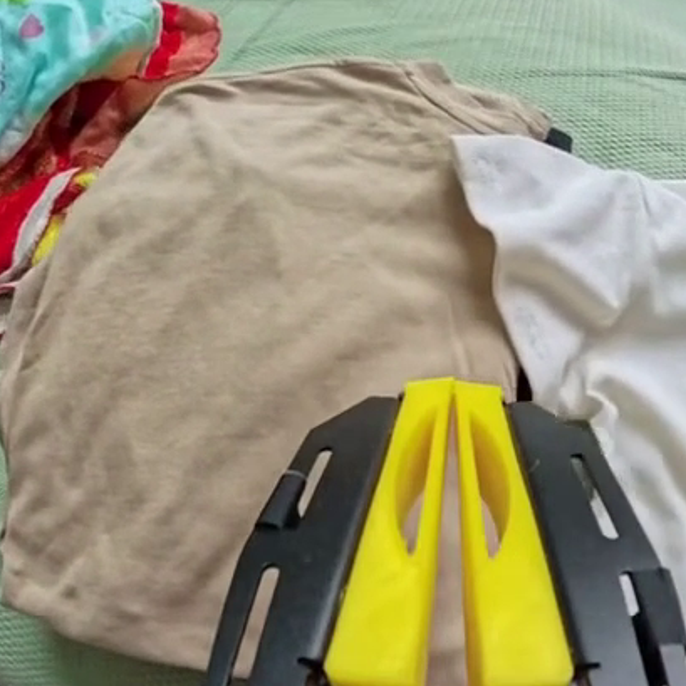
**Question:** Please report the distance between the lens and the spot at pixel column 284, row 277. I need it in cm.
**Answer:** Around 28.1 centimeters.

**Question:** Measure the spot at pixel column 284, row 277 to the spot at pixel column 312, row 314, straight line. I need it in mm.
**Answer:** Around 28 millimeters.

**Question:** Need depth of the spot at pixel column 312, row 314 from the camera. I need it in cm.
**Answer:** Around 27.6 centimeters.

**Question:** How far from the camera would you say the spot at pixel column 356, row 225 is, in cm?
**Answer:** Around 30.0 centimeters.

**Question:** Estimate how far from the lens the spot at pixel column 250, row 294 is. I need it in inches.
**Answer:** Around 10.9 inches.

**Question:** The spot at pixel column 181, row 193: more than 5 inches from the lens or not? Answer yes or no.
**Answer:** Yes.

